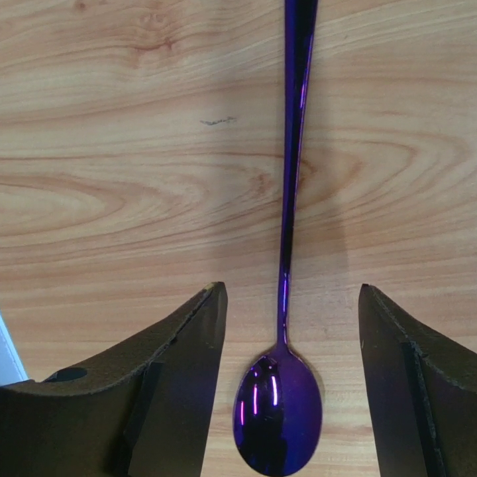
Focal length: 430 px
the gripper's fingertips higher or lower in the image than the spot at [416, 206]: Lower.
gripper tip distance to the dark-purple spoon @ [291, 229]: 2.9 cm.
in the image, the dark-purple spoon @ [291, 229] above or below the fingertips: Above.
